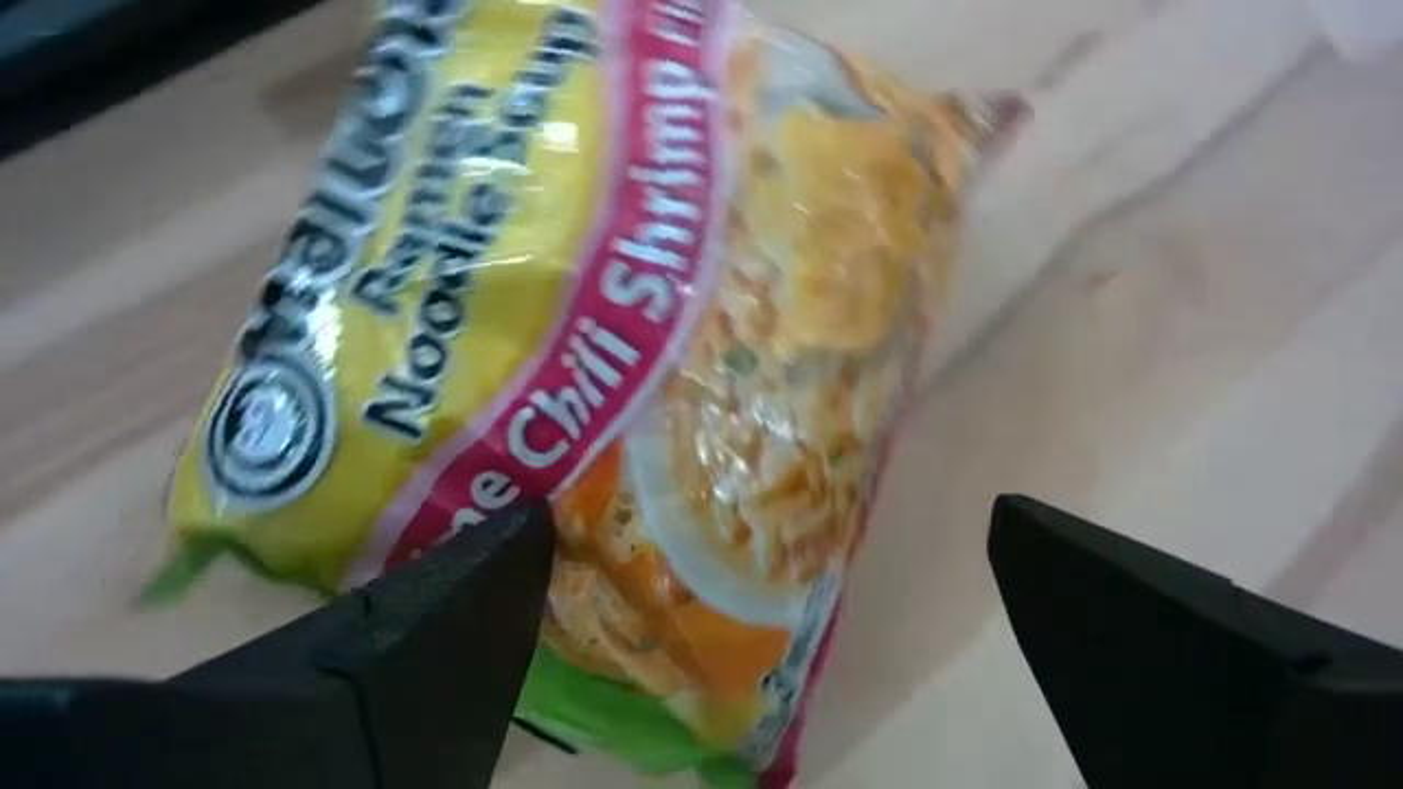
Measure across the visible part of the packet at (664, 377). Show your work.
Actual size ~ 9.4 cm
Opposite edges: (285, 243), (883, 455)
Size in the image = sqrt((883 - 285)**2 + (455 - 243)**2) = 634 px
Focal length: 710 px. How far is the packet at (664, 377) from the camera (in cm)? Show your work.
Depth = focal length * actual size / size in the image = 710 * 9.4 / 634 = 10.5 cm
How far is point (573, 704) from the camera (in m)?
0.104
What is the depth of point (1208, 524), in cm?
17.5
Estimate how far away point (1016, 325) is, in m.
0.165
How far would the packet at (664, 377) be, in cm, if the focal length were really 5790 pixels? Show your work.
Depth = focal length * actual size / size in the image = 5790 * 9.4 / 634 = 85.8 cm
